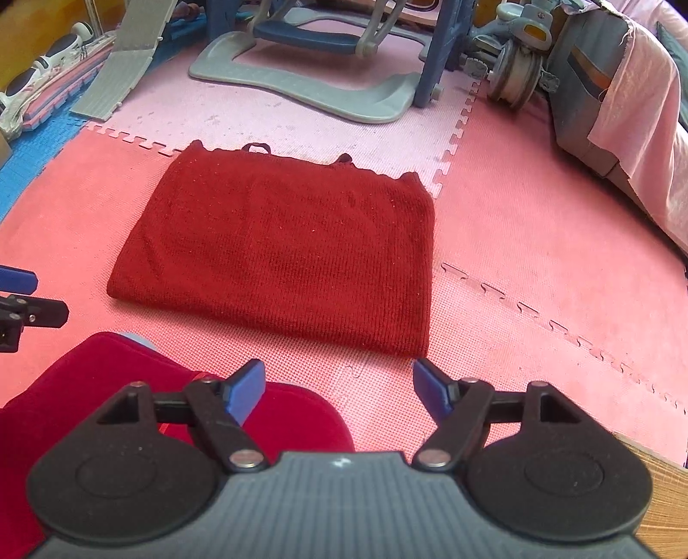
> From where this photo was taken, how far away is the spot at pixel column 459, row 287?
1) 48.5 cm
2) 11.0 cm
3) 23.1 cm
1)
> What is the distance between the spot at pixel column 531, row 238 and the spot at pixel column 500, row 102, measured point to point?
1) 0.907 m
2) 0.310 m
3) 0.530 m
3)
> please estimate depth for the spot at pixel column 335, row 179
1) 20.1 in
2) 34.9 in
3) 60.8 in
1)
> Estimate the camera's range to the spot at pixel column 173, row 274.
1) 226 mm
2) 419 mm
2)
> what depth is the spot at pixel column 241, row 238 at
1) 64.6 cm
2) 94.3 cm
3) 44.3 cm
3)
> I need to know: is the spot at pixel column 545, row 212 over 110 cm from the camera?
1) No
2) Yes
1)
